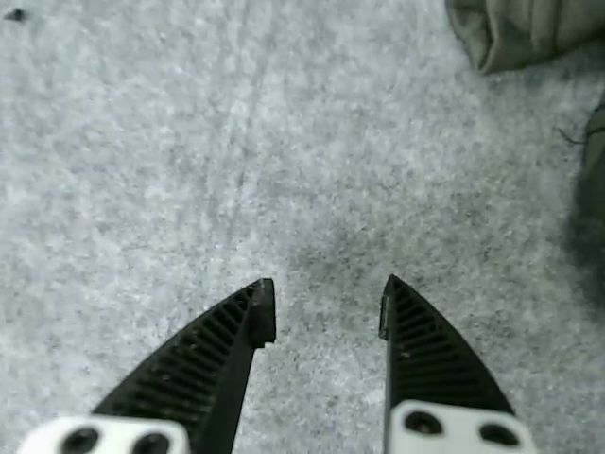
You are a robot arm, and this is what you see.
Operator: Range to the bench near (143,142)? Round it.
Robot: 14 centimetres
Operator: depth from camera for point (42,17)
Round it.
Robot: 14 centimetres
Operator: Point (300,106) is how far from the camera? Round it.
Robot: 13 centimetres
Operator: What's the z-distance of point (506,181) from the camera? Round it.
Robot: 12 centimetres
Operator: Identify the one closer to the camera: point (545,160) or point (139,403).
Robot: point (139,403)
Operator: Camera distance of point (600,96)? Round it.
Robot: 12 centimetres
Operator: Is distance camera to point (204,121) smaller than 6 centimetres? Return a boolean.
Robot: false
